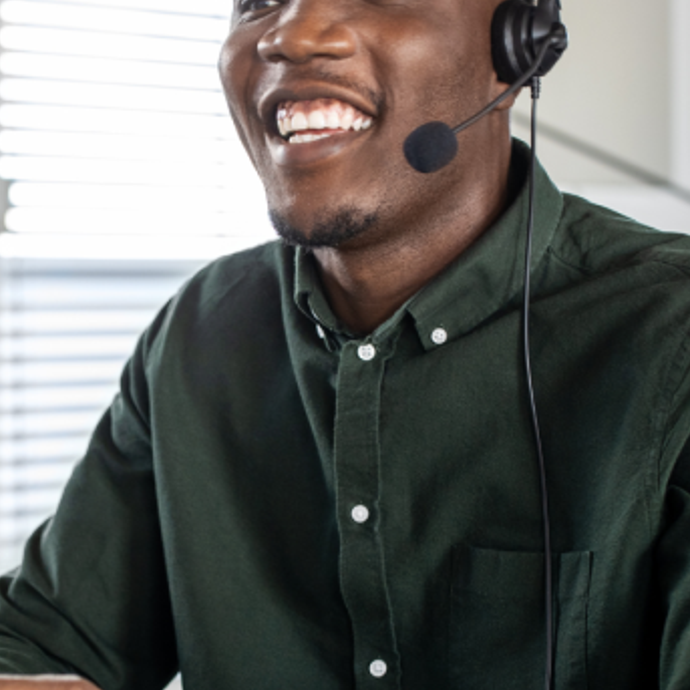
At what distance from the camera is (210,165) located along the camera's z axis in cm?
386

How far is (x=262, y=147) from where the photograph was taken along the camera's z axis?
1.47 meters

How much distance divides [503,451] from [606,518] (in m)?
0.11

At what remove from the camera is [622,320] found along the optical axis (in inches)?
50.2

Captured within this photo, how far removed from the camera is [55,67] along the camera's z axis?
11.7 ft

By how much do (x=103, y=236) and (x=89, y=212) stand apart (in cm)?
6

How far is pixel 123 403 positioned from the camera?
5.03ft

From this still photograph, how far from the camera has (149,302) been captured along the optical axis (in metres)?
3.77

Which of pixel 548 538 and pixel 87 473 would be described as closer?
pixel 548 538

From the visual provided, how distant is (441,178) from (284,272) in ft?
0.56

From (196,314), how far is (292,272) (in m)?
0.10

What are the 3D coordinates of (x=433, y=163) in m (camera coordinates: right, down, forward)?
(0.07, -0.14, 1.38)

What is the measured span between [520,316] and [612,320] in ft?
0.26

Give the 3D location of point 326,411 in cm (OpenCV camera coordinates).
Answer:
(-1, 5, 139)

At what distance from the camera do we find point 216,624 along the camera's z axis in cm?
138

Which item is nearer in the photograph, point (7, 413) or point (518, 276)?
point (518, 276)

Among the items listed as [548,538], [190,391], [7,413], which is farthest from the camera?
[7,413]

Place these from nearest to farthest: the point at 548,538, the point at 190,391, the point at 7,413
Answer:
the point at 548,538 < the point at 190,391 < the point at 7,413

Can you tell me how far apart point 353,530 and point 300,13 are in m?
0.41

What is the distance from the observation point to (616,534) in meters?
1.21

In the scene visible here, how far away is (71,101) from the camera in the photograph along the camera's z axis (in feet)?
11.8

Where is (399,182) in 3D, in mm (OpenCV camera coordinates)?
(41, -124, 1403)
